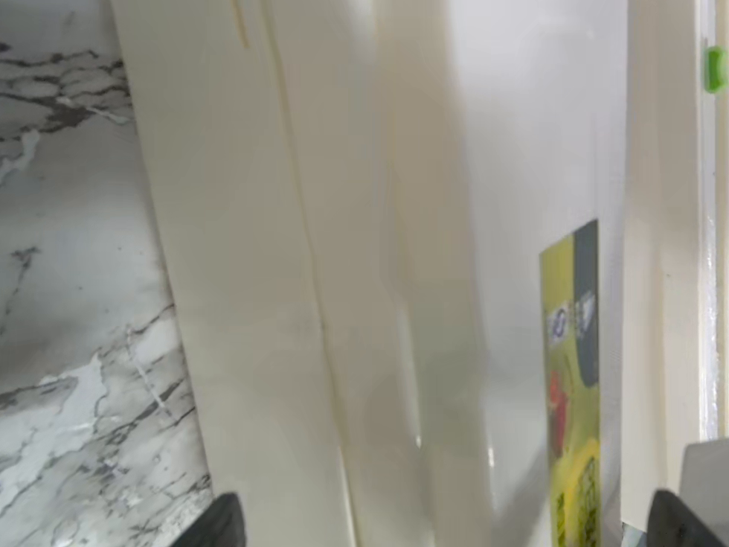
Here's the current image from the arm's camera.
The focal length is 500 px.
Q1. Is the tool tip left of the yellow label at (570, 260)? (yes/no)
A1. yes

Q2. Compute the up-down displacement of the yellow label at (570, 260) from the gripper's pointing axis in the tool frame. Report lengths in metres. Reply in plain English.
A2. 0.036 meters up.

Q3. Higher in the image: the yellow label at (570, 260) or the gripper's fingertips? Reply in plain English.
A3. The yellow label at (570, 260) is higher in the image.

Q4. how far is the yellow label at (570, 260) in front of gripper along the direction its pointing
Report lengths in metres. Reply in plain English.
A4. Roughly 0.029 meters ahead of the tips.

